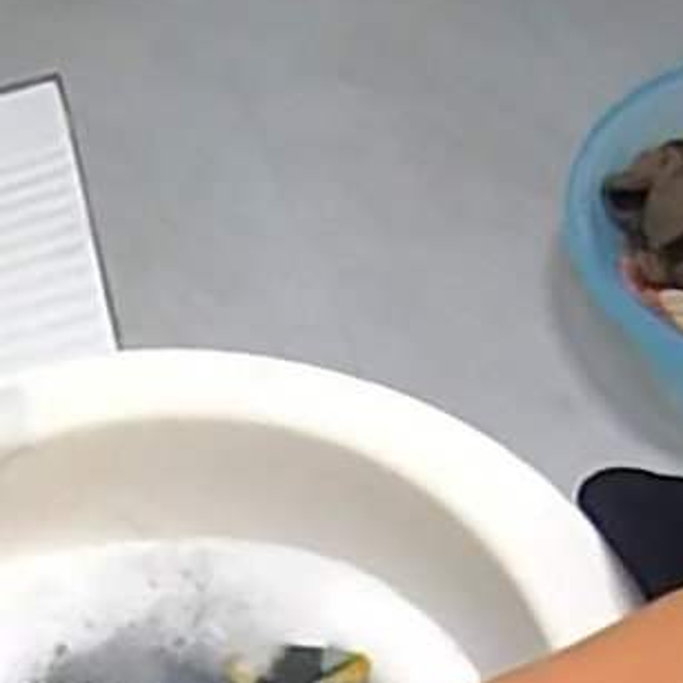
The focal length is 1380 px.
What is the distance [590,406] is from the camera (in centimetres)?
107.4

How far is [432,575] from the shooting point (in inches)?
32.63

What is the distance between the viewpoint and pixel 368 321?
1.167 m

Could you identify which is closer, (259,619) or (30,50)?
(259,619)

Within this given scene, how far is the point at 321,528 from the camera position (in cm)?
86.3

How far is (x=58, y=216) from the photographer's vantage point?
1.289 meters

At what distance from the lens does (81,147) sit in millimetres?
1336

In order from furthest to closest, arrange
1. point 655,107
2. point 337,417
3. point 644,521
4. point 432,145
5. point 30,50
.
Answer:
point 30,50 → point 432,145 → point 655,107 → point 337,417 → point 644,521

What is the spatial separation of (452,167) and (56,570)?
540 mm

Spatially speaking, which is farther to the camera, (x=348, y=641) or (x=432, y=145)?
(x=432, y=145)

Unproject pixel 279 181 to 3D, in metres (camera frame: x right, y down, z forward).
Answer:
(-0.056, -0.144, 1.237)

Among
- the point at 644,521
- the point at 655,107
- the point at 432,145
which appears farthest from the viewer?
the point at 432,145

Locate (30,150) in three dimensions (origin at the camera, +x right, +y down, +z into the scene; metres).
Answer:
(-0.305, -0.188, 1.362)

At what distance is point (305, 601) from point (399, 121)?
1.885 feet

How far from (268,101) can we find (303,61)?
0.247 feet

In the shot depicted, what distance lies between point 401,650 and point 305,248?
465 mm

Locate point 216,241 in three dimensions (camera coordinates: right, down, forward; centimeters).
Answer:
(-10.8, -8.8, 121.0)

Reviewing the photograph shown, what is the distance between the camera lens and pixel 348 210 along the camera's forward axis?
3.972 ft

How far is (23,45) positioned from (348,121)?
0.372m

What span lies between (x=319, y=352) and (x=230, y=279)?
104 millimetres

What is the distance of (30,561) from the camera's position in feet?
2.879

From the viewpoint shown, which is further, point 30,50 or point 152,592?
point 30,50

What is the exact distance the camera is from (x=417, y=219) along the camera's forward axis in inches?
47.02
